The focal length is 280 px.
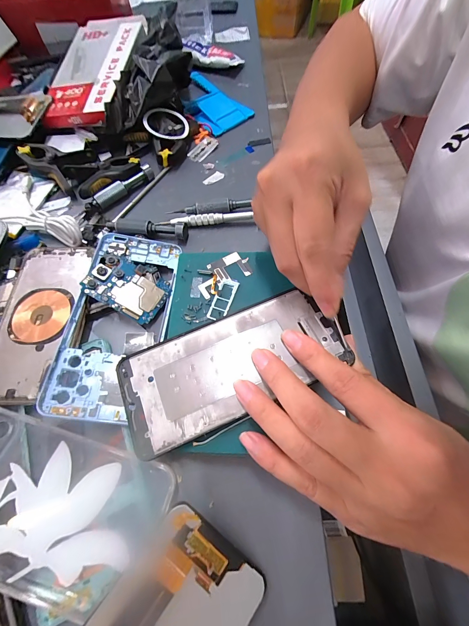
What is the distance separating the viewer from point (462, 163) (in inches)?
8.63

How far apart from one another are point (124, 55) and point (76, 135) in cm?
12.9

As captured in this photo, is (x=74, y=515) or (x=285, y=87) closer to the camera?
(x=74, y=515)

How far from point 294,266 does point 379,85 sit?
0.869 ft

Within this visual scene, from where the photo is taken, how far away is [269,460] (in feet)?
0.56

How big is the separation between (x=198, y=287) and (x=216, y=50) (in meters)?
0.43

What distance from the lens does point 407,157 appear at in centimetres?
138.7

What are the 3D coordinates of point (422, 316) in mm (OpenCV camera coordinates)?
(183, 4, 271)

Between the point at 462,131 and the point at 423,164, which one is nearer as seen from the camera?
the point at 462,131

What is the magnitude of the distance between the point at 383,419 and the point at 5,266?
34.9 centimetres

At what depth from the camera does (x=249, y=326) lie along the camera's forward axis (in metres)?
0.22

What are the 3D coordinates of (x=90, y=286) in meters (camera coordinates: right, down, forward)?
(-0.121, -0.022, 0.235)

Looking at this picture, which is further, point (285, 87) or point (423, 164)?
point (285, 87)

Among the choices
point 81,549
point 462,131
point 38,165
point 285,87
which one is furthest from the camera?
point 285,87

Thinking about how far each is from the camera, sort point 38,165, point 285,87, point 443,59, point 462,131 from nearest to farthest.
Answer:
point 462,131 < point 443,59 < point 38,165 < point 285,87

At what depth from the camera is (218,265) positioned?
250 millimetres

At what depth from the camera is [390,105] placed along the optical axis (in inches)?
12.39

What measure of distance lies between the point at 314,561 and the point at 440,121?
0.36 m

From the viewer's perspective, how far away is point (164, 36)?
0.35 metres

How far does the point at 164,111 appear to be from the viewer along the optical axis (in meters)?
0.35

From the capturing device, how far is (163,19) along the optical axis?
0.35 meters

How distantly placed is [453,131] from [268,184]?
7.29 inches

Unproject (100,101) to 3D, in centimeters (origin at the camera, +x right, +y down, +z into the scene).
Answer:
(-16.2, -25.5, 33.5)
